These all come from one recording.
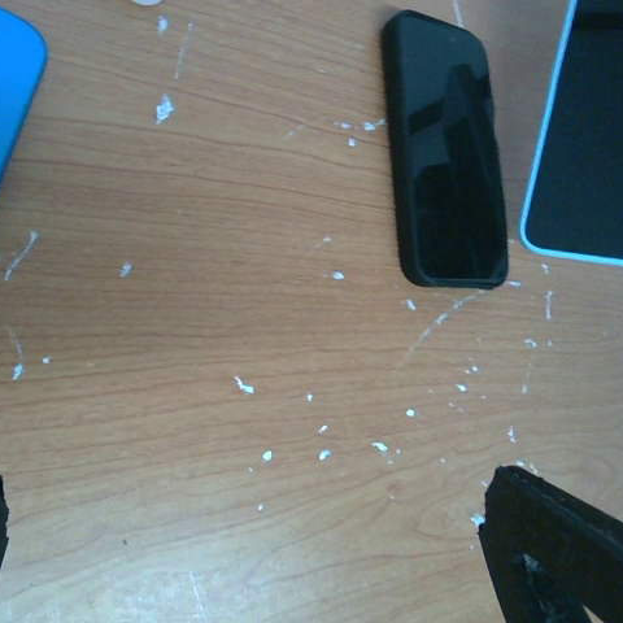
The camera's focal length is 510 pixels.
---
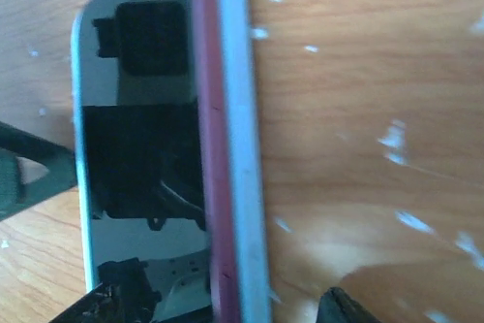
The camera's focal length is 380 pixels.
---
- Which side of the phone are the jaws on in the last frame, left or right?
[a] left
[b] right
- [b] right
